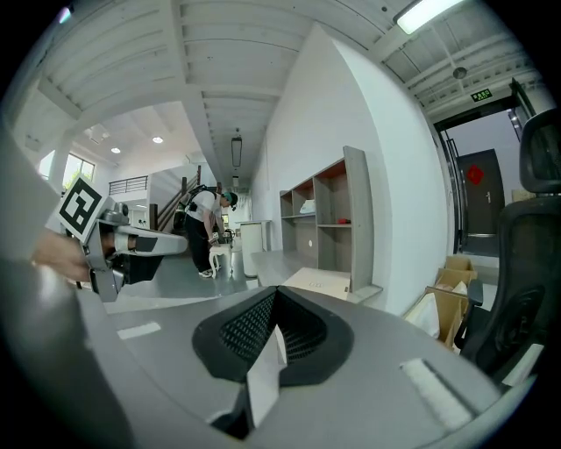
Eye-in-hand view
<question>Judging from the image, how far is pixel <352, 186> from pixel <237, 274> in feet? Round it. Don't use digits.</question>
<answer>six feet</answer>
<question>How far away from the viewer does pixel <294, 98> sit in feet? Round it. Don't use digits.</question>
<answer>three feet</answer>
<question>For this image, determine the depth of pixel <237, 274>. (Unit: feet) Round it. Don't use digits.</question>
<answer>six feet</answer>
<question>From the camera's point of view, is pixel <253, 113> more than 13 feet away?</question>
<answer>no</answer>
